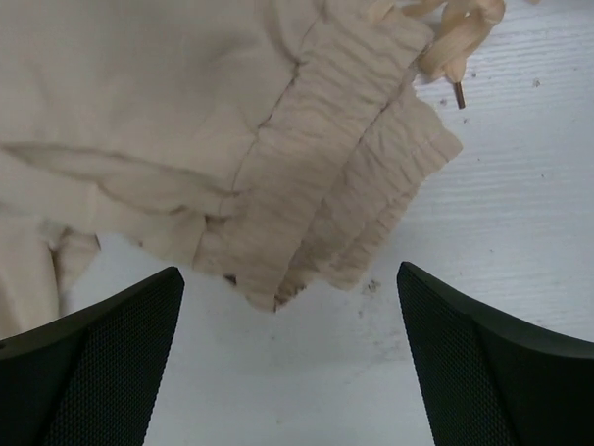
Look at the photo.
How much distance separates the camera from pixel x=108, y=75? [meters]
0.212 meters
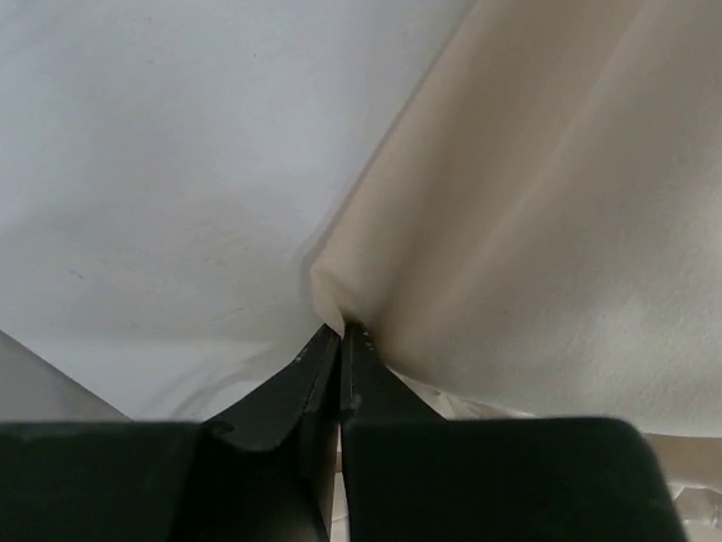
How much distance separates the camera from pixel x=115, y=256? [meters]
0.132 meters
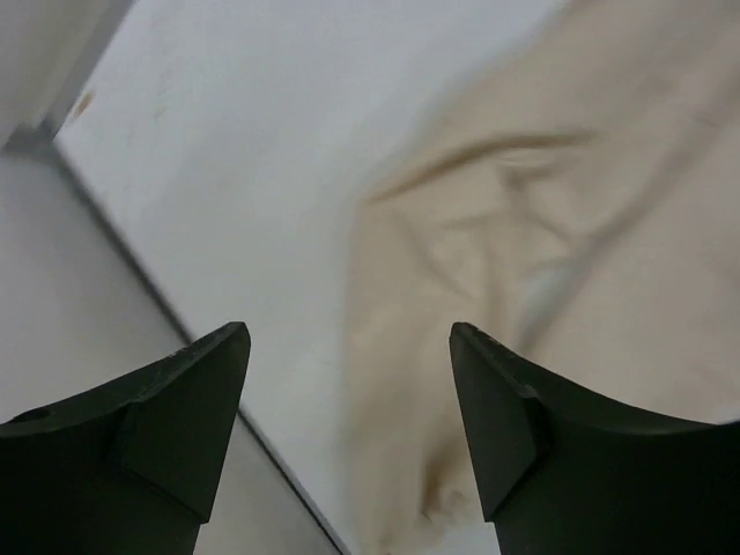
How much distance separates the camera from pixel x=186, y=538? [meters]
0.103 meters
